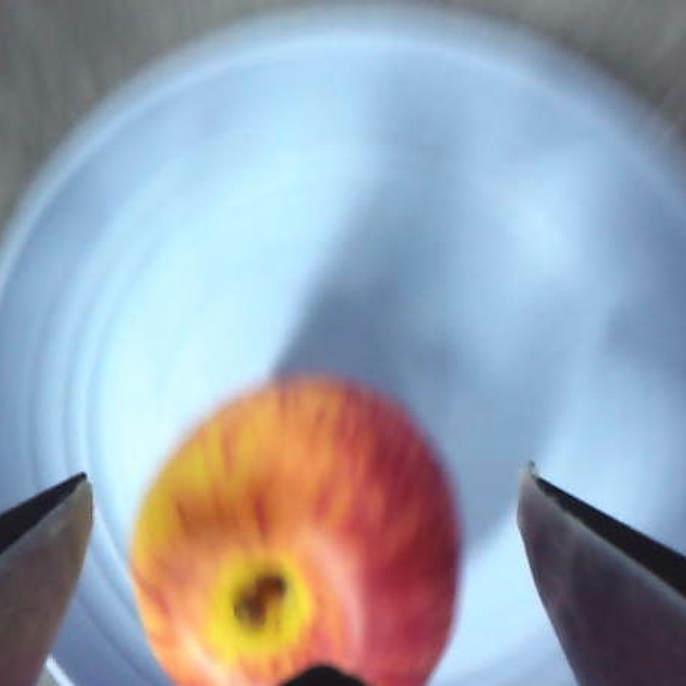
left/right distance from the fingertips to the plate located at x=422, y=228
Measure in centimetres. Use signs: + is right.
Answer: +2.9
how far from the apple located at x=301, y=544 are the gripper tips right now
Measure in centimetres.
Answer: 1.0
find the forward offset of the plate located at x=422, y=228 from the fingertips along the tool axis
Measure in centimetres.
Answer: 6.4
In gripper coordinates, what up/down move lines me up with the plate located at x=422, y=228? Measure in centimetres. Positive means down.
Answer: -4.0
